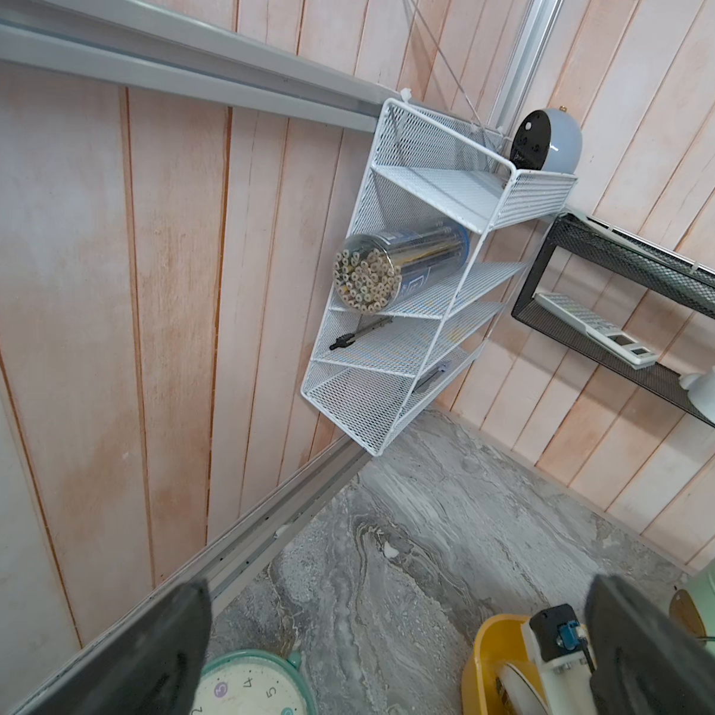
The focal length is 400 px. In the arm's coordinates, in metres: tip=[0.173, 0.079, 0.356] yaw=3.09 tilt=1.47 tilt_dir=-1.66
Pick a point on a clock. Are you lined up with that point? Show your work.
Clock: pixel (248, 683)
Where the gripper would land if lowered straight down: below the image
Offset right in the image ~ -0.037 m
Offset up in the image ~ 0.091 m
Image right, in the arm's axes = (cos(yaw), sin(yaw)) = (cos(3.09), sin(3.09)) = (-0.999, 0.052)
Image up, in the arm's axes = (-sin(yaw), cos(yaw)) = (-0.052, -0.999)
Move = offset right * image right + offset up * image up = -0.037 * (-0.999, 0.052) + 0.091 * (-0.052, -0.999) = (0.032, -0.093) m
Target = tip + move = (0.173, 0.079) + (0.032, -0.093) = (0.205, -0.014) m
Distance to move = sqrt(0.032**2 + (-0.093)**2) = 0.098 m
Lined up (within 0.02 m)? 0.098 >= 0.02, so no
